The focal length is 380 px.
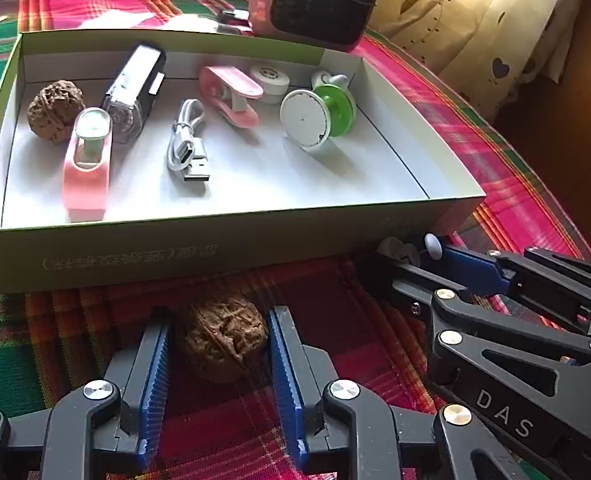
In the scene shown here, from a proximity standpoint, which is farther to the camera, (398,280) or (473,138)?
(473,138)

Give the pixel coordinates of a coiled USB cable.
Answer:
(188, 148)

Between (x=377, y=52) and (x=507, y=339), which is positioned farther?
(x=377, y=52)

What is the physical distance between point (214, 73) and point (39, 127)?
4.00 inches

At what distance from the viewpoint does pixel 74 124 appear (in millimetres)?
138

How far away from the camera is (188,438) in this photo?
4.04 inches

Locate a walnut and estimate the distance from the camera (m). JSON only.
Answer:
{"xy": [223, 337], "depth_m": 0.103}

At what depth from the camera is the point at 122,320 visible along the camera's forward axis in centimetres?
11.6

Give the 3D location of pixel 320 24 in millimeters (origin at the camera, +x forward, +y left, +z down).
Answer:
(296, -30, -188)

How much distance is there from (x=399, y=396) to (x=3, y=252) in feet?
0.491

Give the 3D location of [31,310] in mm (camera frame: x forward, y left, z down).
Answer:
(103, 87, 25)

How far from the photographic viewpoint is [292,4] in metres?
0.275

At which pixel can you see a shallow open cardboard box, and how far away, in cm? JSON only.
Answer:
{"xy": [158, 253], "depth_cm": 11.4}

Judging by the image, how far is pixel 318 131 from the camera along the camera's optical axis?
0.199 m

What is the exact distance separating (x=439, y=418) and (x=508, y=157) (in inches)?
15.10

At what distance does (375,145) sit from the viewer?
0.248m

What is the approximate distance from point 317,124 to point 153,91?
3.45 inches

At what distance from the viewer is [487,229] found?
24.7 cm

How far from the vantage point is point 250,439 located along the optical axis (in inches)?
4.34
